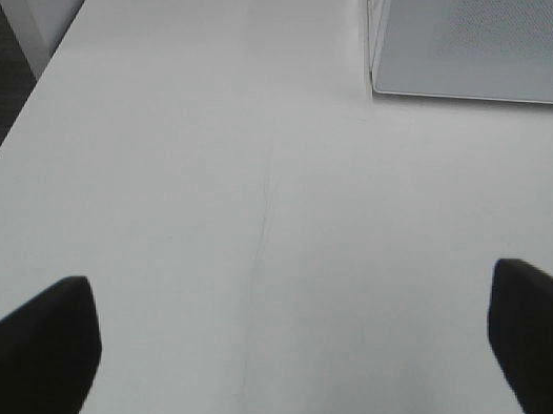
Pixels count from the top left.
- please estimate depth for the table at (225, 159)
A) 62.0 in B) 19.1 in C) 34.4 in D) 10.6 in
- B) 19.1 in
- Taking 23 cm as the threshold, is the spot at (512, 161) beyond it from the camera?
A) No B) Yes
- B) Yes
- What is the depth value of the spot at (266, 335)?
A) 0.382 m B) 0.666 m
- A) 0.382 m
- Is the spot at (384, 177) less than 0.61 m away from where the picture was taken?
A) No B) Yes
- B) Yes
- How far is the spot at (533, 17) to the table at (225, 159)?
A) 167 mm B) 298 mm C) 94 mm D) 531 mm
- B) 298 mm
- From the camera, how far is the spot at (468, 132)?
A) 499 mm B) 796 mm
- A) 499 mm
